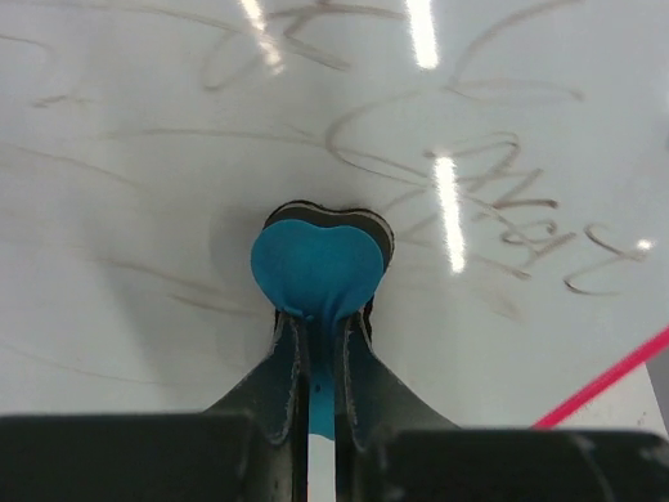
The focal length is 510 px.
In this image, the depth of the spot at pixel column 201, row 261 is roughly 15.8 cm.
Relative to the camera, the spot at pixel column 191, row 183 sits at a depth of 14.6 cm.
The range from the camera to the spot at pixel column 390, row 161 is 14.3 cm.
In the comparison between the spot at pixel column 243, row 268 and the spot at pixel column 348, row 17, the closer to the camera is the spot at pixel column 348, row 17.
Depth-wise, of the spot at pixel column 135, row 406 and the spot at pixel column 153, row 461, the nearer is the spot at pixel column 153, row 461.
